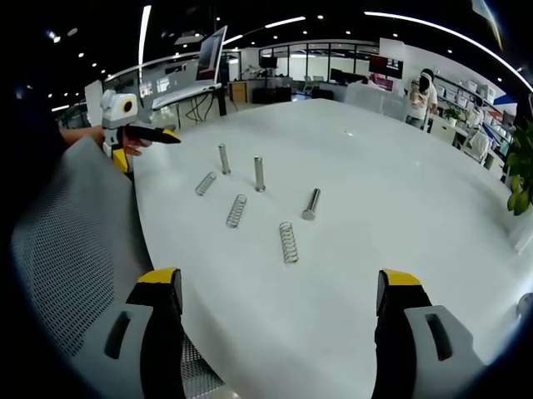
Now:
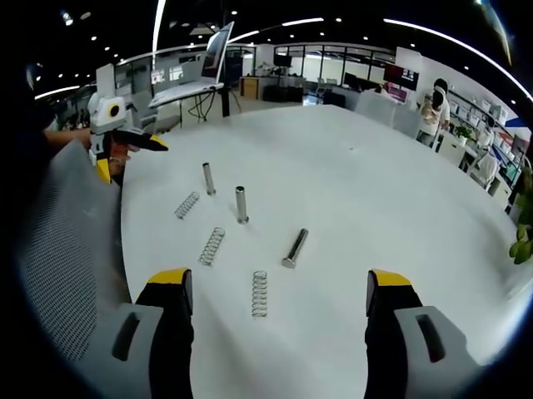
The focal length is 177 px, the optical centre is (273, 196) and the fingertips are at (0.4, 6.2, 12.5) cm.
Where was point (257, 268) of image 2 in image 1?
[282, 221]
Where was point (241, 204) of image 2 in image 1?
[259, 173]
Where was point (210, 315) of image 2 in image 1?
[242, 270]
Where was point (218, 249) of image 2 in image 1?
[242, 213]
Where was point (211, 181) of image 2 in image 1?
[226, 162]
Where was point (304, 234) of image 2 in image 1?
[317, 192]
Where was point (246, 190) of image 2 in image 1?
[263, 161]
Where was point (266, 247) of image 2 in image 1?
[285, 206]
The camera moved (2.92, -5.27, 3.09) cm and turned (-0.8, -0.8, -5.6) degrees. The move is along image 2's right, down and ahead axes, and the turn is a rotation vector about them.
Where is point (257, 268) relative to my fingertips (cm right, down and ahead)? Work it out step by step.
Match in image 1: (282, 221)
Lens distortion: too large to triangulate
Estimated depth ≈ 19.8 cm
Right of the camera ≈ -1.9 cm
Down from the camera ≈ 8.7 cm
Offset = (right, down, depth) - fingertips = (-1.9, 8.7, 19.8) - (0.4, 6.2, 12.5) = (-2.3, 2.5, 7.3) cm
Between the fingers? no
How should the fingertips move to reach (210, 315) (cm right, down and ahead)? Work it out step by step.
Match in image 1: (242, 270)
Lens distortion: too large to triangulate
Estimated depth ≈ 14.8 cm
Right of the camera ≈ -6.8 cm
Down from the camera ≈ 12.7 cm
Offset = (right, down, depth) - fingertips = (-6.8, 12.7, 14.8) - (0.4, 6.2, 12.5) = (-7.2, 6.5, 2.3) cm
Between the fingers? no
